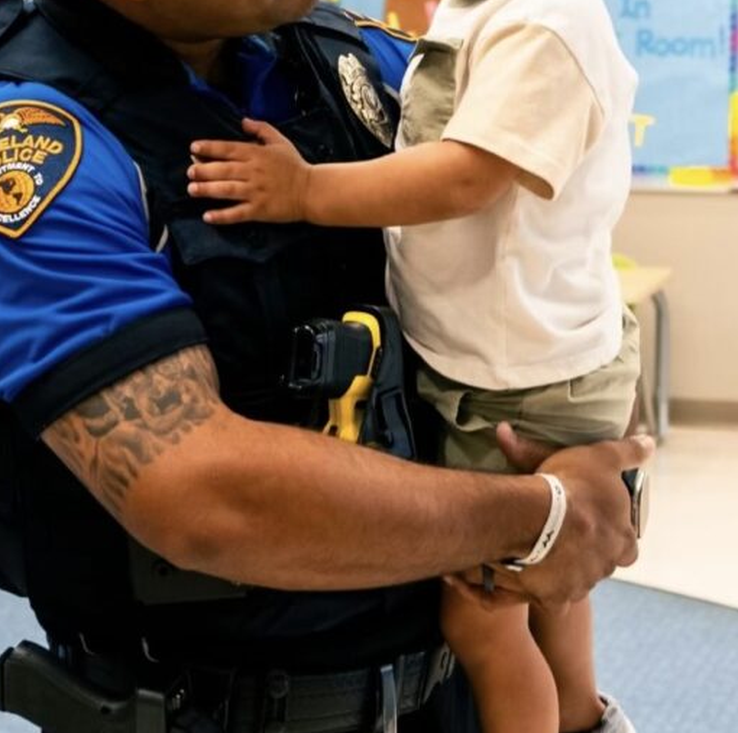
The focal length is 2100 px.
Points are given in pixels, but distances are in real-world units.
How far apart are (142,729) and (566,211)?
59 cm

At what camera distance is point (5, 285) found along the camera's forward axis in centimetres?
146

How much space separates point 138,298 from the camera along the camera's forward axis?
4.75 feet

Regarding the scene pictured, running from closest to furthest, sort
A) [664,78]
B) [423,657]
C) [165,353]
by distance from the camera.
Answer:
[165,353] → [423,657] → [664,78]

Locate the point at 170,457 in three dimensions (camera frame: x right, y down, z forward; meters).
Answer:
(-0.13, 0.06, 1.41)

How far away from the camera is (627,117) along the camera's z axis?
192cm

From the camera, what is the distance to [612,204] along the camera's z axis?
1894 millimetres

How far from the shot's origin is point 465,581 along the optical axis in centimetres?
164

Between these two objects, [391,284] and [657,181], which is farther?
[657,181]

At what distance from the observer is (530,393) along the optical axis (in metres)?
1.83

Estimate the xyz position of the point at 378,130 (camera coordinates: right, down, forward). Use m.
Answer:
(0.01, -0.21, 1.85)

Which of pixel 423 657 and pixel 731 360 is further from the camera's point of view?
pixel 731 360

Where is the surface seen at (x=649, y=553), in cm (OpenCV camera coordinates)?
(74, 49, 560)

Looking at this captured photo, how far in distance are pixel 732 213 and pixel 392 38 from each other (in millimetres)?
5349

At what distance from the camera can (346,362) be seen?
156 cm

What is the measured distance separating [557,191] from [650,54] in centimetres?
549

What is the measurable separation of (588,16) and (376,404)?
452mm

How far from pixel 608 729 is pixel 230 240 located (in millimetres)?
874

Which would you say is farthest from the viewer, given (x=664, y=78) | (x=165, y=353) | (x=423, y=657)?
(x=664, y=78)

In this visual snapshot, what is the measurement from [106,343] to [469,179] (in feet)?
1.44

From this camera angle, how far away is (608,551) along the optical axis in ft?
5.51

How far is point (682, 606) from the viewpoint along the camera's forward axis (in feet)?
16.7
